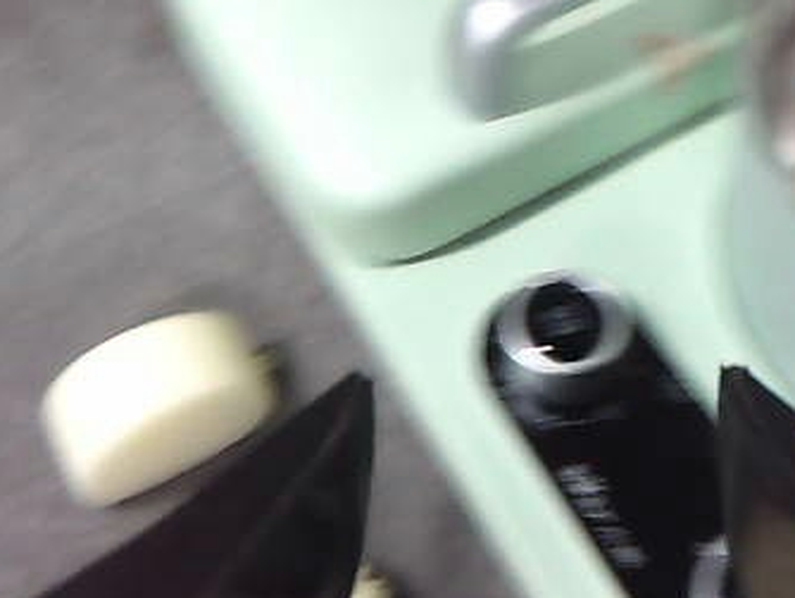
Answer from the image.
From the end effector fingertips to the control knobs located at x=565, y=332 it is 17.0 cm.
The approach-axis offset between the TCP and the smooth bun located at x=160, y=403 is 16.7 cm.
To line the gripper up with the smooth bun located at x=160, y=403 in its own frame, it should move 11.4 cm to the left and 11.4 cm down.
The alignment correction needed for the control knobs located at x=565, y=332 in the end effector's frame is 0.5 cm to the right and 8.0 cm down.
